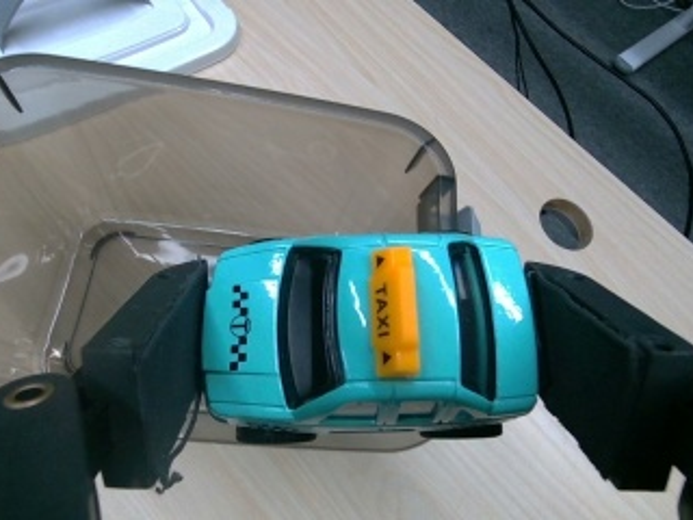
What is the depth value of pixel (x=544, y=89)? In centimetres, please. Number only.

144.7

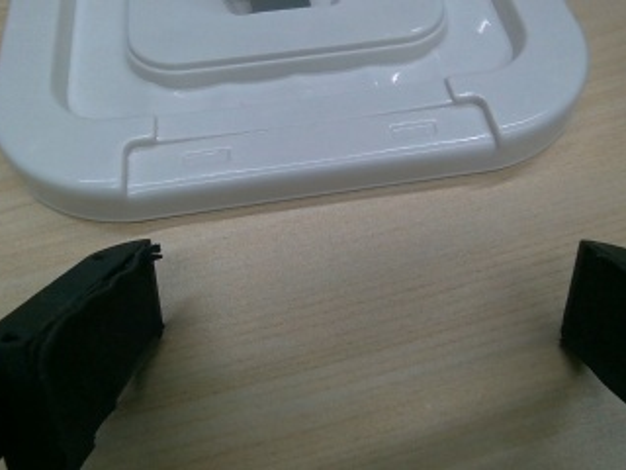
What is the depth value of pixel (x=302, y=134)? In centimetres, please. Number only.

11.2

